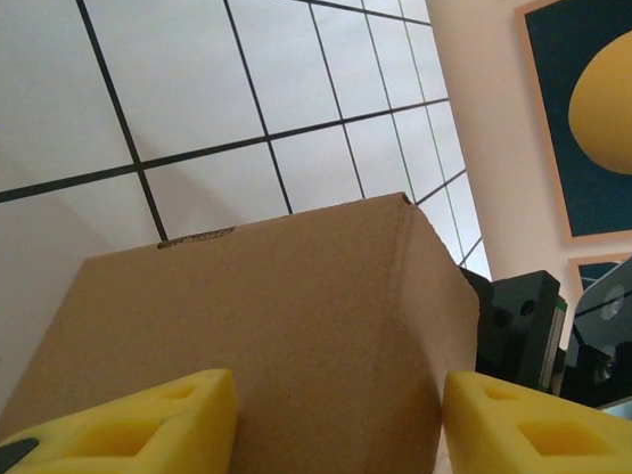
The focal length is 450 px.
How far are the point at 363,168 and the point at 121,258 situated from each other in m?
0.259

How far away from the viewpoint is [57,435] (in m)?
0.067

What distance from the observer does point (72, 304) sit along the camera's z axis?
0.578 ft

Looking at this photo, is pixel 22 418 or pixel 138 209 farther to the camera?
pixel 138 209

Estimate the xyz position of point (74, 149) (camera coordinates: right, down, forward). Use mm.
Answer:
(-104, -38, 195)

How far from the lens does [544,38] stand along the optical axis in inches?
22.10

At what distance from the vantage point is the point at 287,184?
1.008ft

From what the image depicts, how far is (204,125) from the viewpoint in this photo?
25.5cm

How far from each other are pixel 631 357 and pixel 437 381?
0.165ft

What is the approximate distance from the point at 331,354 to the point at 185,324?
5.4 cm

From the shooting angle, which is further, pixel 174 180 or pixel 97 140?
pixel 174 180

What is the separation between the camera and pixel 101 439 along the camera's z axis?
0.072m

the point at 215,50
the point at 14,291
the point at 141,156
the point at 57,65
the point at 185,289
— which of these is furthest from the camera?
the point at 215,50

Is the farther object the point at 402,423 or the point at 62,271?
the point at 62,271

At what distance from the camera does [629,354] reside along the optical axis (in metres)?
0.109

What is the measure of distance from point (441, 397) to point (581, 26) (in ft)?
1.997

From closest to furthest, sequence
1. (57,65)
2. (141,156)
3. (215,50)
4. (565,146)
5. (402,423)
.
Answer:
(402,423) < (57,65) < (141,156) < (215,50) < (565,146)

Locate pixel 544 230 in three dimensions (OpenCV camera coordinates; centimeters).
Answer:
(32.6, -0.9, 62.9)

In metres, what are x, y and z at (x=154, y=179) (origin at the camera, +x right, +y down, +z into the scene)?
(-0.080, -0.029, 0.225)

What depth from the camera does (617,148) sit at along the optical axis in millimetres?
559

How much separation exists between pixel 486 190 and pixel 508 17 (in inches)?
9.20

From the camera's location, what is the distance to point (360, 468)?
0.076 metres
